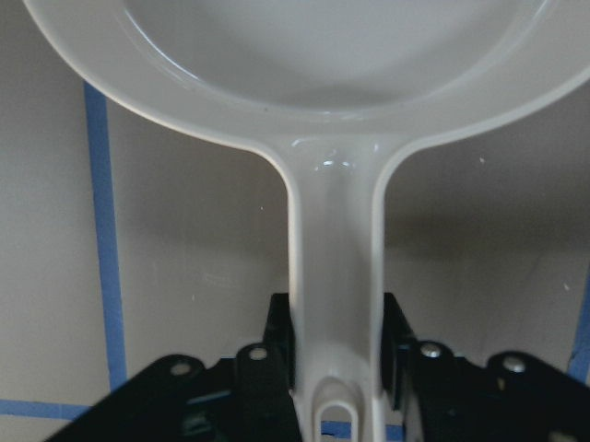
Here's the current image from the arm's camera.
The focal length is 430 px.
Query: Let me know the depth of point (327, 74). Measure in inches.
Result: 7.0 inches
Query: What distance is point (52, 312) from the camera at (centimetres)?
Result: 21.8 centimetres
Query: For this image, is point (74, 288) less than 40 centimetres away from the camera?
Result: yep
